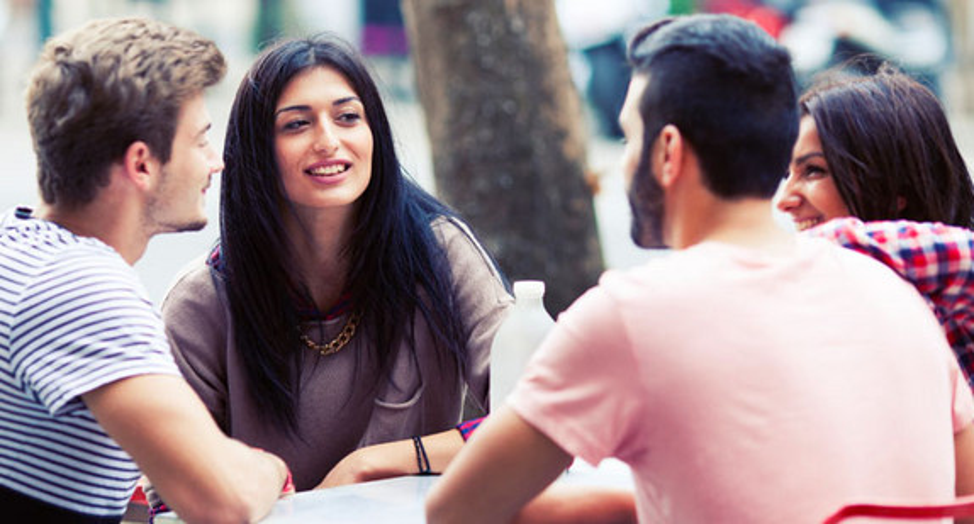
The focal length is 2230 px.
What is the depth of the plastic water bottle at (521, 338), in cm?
279.5
